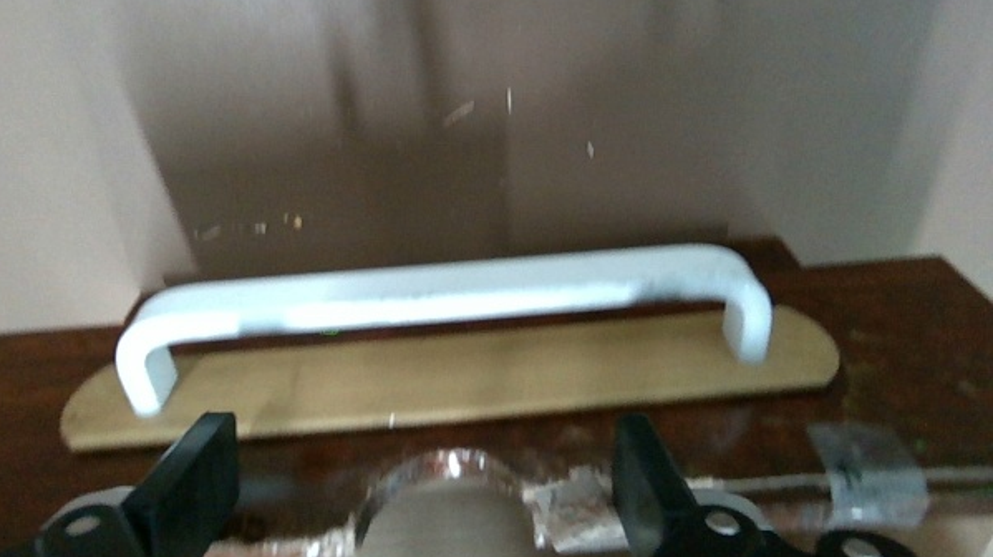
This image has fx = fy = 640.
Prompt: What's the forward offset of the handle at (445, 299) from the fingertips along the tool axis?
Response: ~1.2 inches

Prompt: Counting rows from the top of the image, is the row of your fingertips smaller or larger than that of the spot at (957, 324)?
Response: larger

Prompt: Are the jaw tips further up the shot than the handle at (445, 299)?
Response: no

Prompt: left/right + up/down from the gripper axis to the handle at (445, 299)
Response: right by 0.1 inches, then up by 1.0 inches

